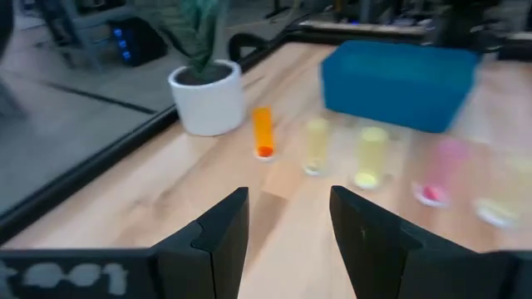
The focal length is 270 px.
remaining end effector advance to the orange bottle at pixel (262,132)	20.9 centimetres
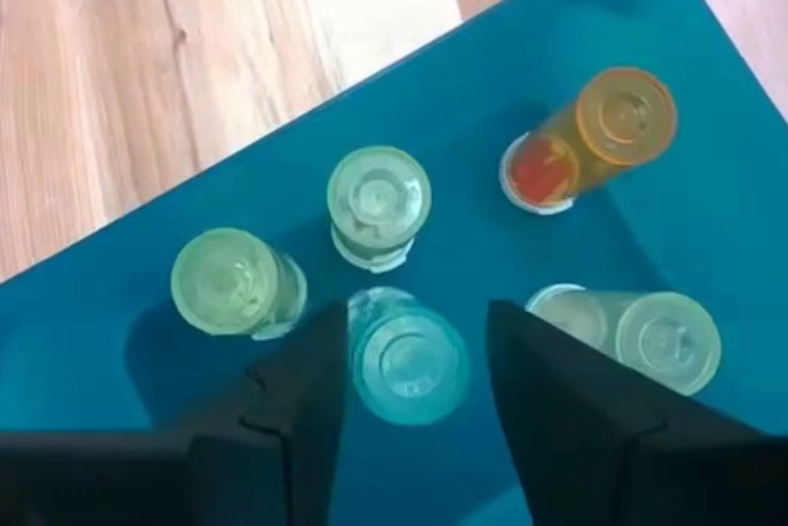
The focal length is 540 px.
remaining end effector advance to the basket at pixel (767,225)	3.2 centimetres
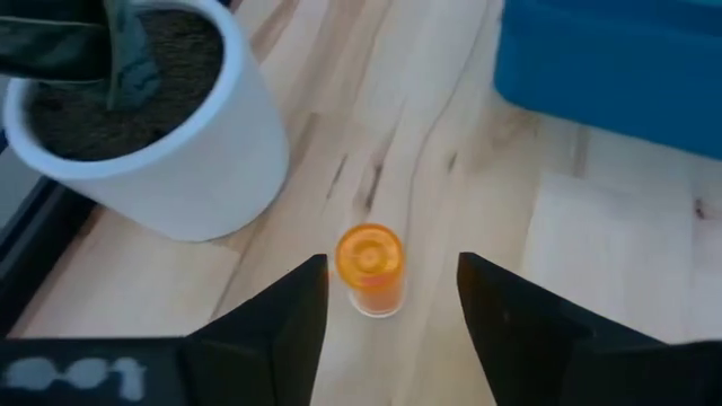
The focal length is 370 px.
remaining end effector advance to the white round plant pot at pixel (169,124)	4.0 centimetres
